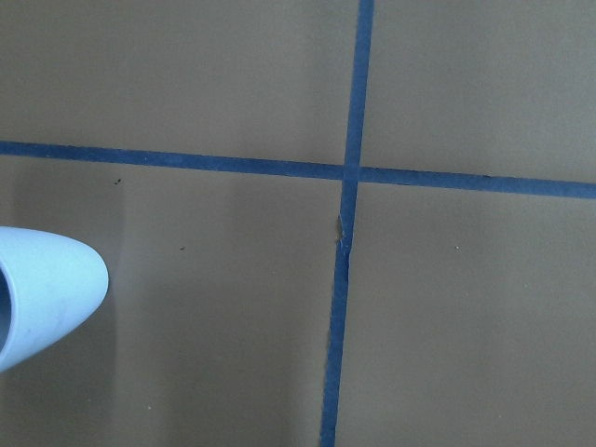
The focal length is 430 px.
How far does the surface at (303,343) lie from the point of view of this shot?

approx. 11.4 inches

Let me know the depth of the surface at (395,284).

approx. 11.2 inches

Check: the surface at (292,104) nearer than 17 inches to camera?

yes

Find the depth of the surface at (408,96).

approx. 11.2 inches

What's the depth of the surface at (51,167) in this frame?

approx. 11.9 inches

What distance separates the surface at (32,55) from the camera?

approx. 11.9 inches

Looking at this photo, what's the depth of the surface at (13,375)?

approx. 11.9 inches

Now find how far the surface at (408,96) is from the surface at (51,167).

approx. 9.8 inches

